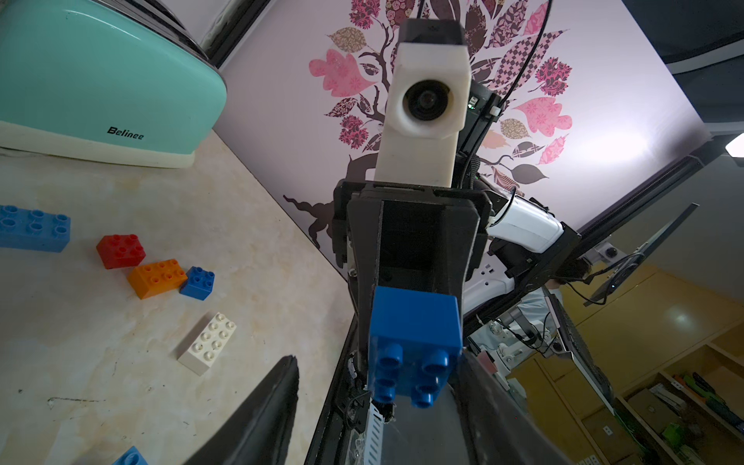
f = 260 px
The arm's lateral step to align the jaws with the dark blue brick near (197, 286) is nine inches left.
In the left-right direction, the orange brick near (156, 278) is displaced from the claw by ten inches left.
